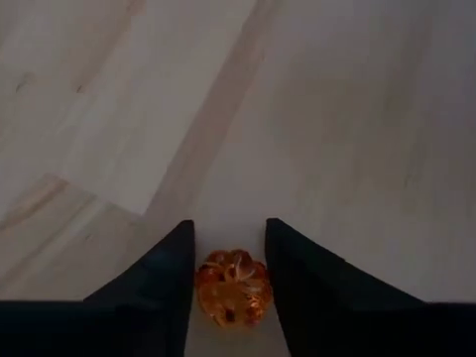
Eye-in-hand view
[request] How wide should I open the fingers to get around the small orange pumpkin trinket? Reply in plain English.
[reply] Something like 2.1 cm.
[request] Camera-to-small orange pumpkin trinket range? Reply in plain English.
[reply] Depth: 9.0 cm.
